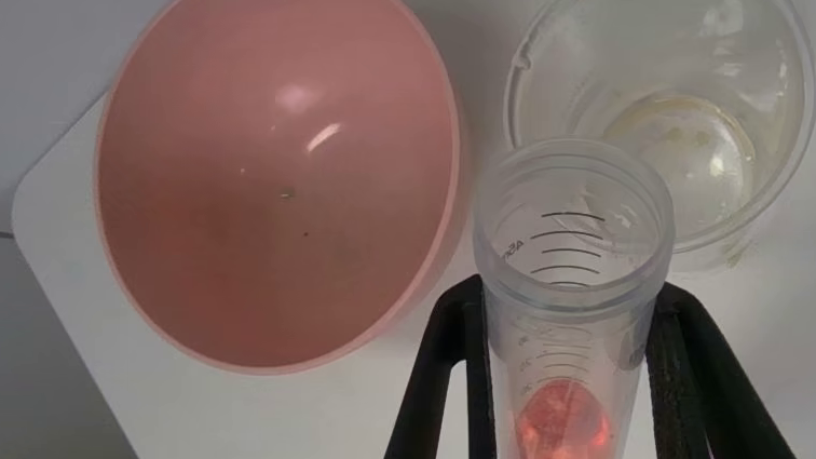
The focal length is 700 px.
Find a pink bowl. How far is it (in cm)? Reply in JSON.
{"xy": [274, 161], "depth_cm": 31.4}
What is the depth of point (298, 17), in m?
0.271
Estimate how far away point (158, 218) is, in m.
0.284
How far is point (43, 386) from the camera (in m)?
0.565
